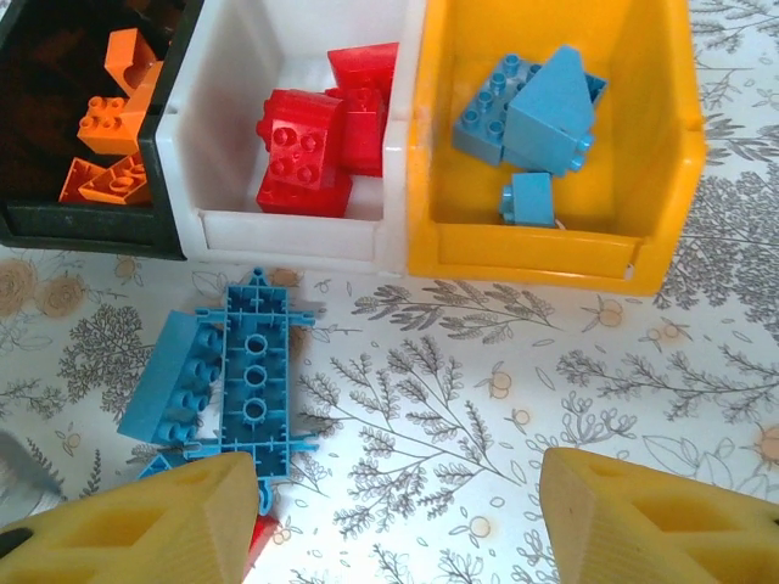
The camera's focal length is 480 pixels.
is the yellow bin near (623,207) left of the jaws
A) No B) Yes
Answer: A)
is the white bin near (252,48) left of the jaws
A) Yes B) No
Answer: A)
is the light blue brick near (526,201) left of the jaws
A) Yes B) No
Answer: B)
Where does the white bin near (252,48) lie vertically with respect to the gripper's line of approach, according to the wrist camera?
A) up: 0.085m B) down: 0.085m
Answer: A)
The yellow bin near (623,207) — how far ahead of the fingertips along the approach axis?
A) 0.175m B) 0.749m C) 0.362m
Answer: A)
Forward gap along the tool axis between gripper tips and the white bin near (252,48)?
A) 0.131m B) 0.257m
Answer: B)
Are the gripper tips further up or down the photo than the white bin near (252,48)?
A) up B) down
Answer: B)
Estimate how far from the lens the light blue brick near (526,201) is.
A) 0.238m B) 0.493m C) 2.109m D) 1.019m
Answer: A)
